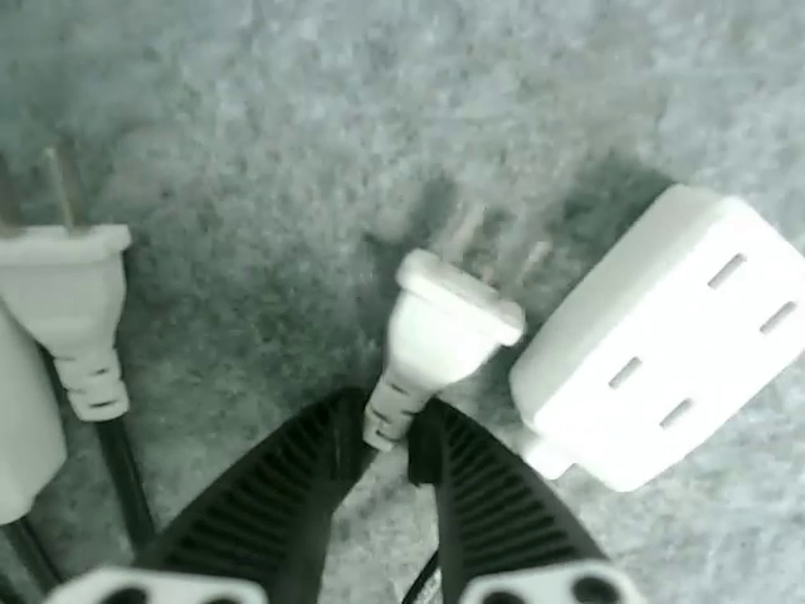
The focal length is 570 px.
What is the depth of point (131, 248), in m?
0.130
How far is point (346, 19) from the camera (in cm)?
11.2
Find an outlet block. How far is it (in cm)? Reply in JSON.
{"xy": [654, 341], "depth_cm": 11.2}
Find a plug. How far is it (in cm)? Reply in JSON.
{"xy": [443, 325], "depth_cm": 11.6}
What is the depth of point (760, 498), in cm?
14.5
